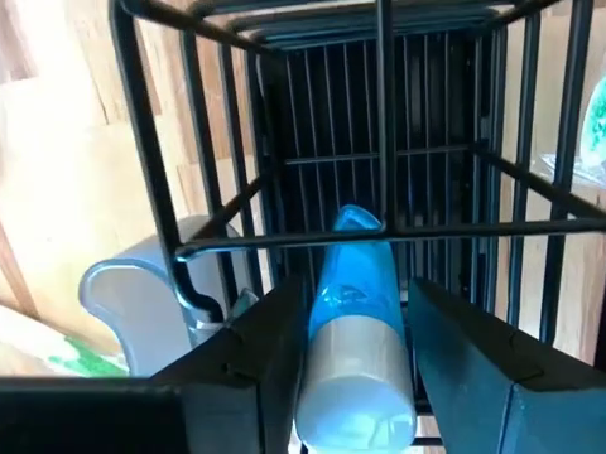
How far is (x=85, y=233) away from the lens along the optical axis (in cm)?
18.8

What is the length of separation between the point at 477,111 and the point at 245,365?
125mm

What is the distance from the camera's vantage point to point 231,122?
0.138m

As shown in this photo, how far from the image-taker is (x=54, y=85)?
0.168 m

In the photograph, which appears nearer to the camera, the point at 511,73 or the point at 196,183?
the point at 511,73

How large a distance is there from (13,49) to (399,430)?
0.639 ft

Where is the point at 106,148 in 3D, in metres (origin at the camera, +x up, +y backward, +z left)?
(0.033, -0.173, 0.082)

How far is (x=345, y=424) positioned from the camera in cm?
7.4

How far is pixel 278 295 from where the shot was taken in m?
0.091

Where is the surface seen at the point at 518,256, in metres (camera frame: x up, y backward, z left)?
(-0.011, -0.153, -0.083)

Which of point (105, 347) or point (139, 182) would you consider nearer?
point (139, 182)

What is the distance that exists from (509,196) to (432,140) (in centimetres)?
3.8

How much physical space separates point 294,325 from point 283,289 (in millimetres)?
14

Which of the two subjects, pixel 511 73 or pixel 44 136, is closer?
pixel 511 73

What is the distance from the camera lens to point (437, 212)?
156 millimetres

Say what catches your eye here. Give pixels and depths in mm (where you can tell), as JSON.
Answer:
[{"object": "small blue bottle", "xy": [347, 329], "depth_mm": 79}, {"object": "black wire caddy", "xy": [380, 164]}]

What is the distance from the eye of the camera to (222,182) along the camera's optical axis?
170 mm

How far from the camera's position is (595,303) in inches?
6.39
